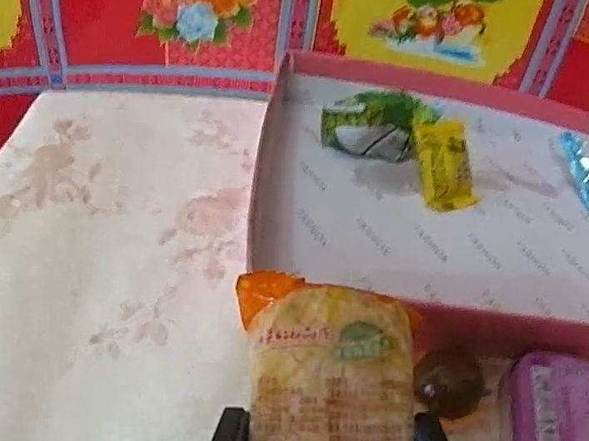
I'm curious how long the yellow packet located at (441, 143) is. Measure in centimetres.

4.4

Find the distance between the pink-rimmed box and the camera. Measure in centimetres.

22.0

